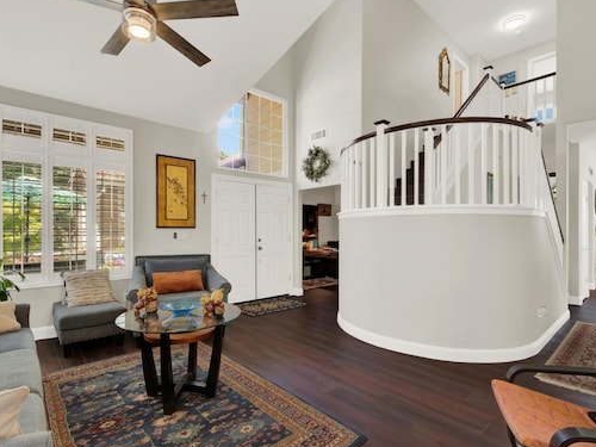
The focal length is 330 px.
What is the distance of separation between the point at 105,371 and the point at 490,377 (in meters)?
3.41

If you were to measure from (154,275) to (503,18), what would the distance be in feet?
27.9

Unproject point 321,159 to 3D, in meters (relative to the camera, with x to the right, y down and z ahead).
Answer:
(0.39, -1.12, 5.77)

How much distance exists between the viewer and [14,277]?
11.3 feet

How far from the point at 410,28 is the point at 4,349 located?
7.60 meters

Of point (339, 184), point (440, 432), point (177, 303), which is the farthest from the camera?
point (339, 184)

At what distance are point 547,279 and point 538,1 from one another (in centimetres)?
605

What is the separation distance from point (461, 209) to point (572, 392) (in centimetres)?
168

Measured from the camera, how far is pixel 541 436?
4.83 ft

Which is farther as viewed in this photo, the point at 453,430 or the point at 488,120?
the point at 488,120

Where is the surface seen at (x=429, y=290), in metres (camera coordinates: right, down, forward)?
(1.29, 0.66, 3.31)

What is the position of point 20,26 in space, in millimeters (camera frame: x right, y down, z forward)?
(-2582, -1827, 2912)

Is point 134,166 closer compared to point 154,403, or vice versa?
point 154,403

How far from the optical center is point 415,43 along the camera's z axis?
21.7 ft

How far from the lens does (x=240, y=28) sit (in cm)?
369

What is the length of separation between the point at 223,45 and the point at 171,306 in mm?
3004

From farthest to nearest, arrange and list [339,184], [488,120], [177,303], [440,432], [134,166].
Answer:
[339,184] > [134,166] > [488,120] > [177,303] > [440,432]

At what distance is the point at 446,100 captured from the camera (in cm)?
750

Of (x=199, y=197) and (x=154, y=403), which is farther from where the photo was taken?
(x=199, y=197)

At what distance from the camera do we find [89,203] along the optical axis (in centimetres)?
397

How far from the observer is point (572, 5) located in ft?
17.0

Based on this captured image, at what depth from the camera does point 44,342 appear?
3512 mm

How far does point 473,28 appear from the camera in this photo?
753cm
